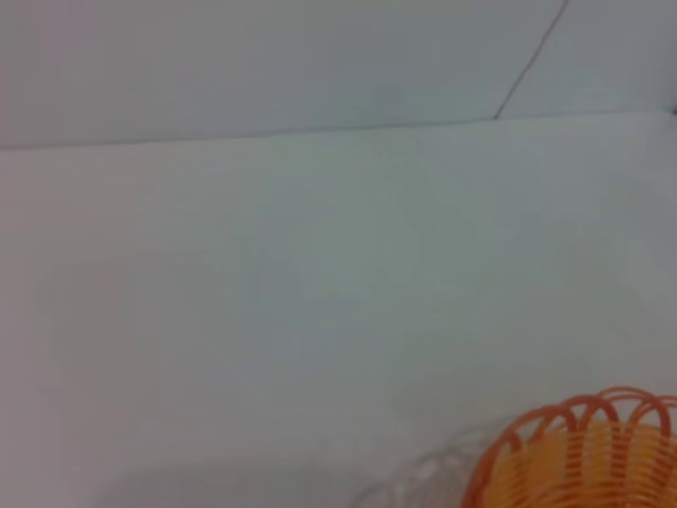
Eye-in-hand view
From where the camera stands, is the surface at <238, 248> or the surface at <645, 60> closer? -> the surface at <238, 248>
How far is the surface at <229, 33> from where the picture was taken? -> 31.5 cm
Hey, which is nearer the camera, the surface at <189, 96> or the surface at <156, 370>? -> the surface at <156, 370>
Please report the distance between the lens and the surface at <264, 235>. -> 31.8 cm
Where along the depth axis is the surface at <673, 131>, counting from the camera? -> 66.8 cm
